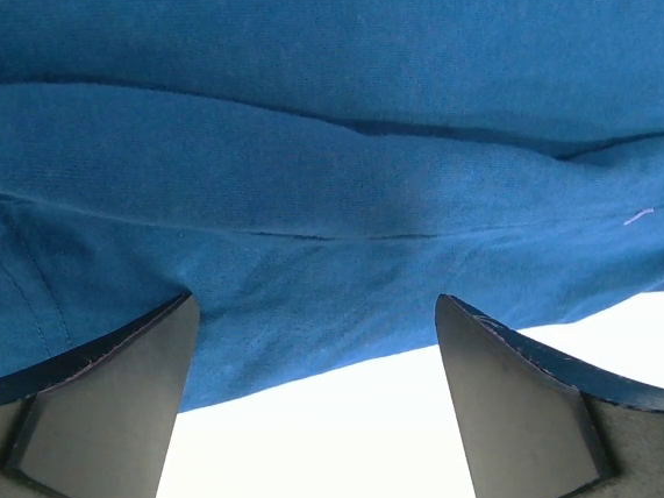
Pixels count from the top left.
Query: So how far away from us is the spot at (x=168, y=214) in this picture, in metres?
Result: 0.114
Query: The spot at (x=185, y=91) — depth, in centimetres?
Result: 11.4
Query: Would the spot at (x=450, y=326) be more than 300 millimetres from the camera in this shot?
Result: No.
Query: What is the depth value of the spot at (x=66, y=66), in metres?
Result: 0.102
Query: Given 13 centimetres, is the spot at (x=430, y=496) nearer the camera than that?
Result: No.
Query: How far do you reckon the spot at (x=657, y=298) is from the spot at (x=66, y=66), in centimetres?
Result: 30.5
